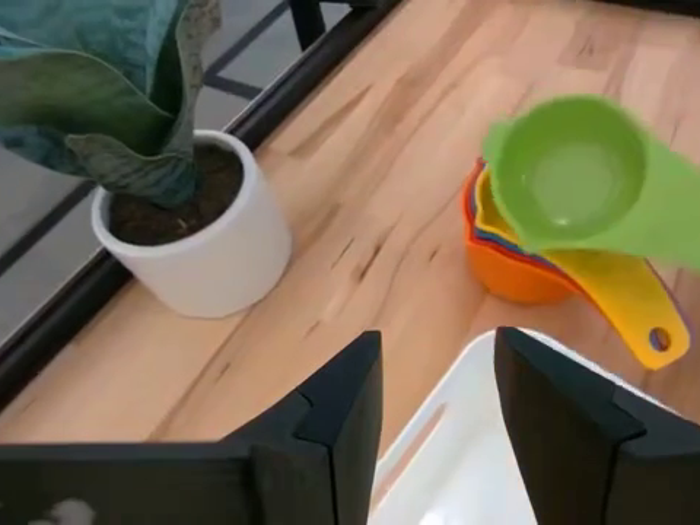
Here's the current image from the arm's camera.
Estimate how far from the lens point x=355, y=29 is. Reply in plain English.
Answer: Close to 47.4 centimetres.
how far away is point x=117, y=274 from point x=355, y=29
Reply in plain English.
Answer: approx 32.1 centimetres
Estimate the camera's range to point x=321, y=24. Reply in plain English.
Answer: Approximately 50.4 centimetres.
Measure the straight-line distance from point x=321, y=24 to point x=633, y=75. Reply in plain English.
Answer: I'd say 31.2 centimetres.
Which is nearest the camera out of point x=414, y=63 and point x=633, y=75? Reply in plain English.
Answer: Going with point x=633, y=75.
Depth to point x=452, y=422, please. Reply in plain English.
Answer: Point x=452, y=422 sits about 21.4 centimetres away.
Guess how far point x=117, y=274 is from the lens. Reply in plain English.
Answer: 34.2 centimetres from the camera.
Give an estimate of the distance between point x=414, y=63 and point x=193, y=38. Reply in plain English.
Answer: ~28.5 centimetres
